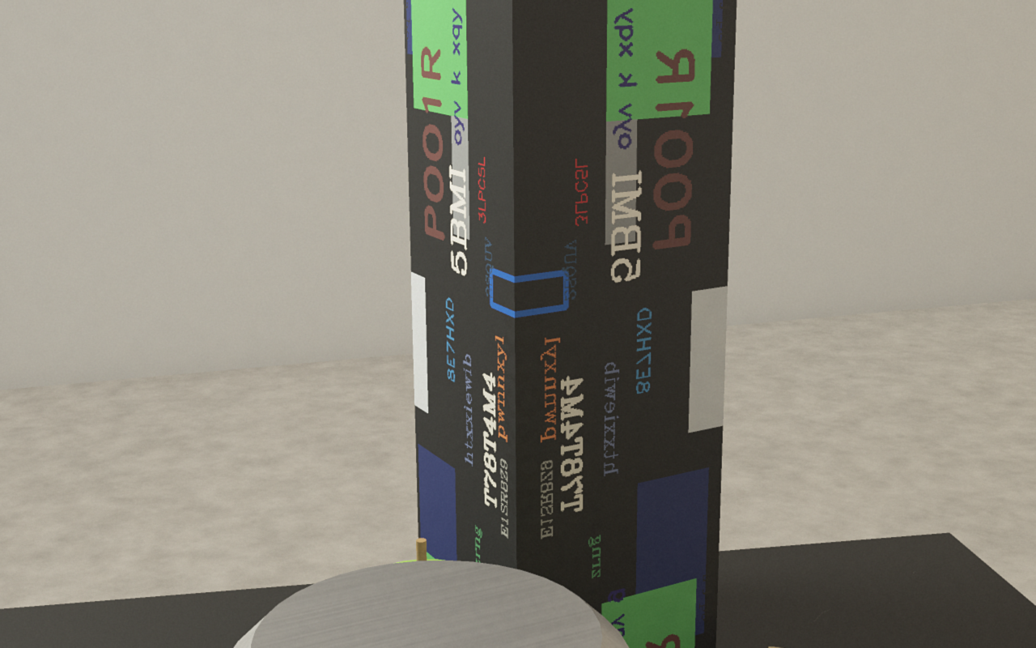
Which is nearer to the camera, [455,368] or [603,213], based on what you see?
[603,213]

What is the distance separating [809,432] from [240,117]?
4.421 ft

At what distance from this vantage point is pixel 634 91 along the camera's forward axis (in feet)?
1.261

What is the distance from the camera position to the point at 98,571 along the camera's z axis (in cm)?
207.7

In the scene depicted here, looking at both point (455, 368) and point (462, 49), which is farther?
point (455, 368)

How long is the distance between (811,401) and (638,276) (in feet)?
8.232

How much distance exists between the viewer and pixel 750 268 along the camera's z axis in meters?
3.396

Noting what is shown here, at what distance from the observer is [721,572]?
509 millimetres

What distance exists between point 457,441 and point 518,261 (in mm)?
72

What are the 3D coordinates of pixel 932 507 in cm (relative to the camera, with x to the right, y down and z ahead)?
(68.3, 30.2, 229.3)

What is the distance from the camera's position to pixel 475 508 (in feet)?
1.376

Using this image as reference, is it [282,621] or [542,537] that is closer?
[282,621]

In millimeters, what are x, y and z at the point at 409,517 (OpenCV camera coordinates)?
(-176, 314, 2269)

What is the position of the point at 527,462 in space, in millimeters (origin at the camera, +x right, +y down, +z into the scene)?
(3, 39, 394)

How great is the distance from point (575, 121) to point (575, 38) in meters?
0.022

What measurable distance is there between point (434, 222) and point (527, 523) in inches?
3.70

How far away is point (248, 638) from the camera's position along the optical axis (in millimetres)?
180

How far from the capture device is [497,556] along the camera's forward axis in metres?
0.411

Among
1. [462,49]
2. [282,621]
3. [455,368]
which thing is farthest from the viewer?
[455,368]

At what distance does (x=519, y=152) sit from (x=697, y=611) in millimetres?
162

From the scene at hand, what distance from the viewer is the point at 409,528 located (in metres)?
2.224

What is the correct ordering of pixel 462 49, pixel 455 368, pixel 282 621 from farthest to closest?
pixel 455 368
pixel 462 49
pixel 282 621

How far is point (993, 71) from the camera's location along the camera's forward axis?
11.345 ft
